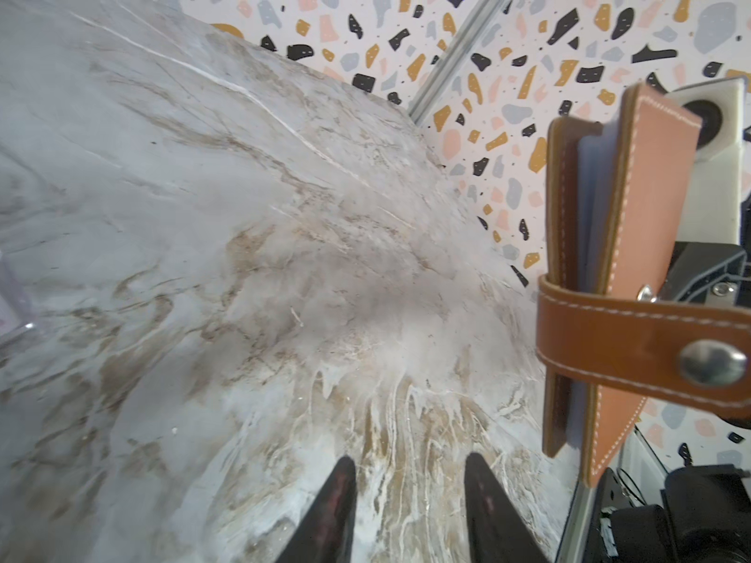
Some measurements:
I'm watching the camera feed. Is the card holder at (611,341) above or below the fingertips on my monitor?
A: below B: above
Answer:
B
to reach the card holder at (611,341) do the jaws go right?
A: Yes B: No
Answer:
A
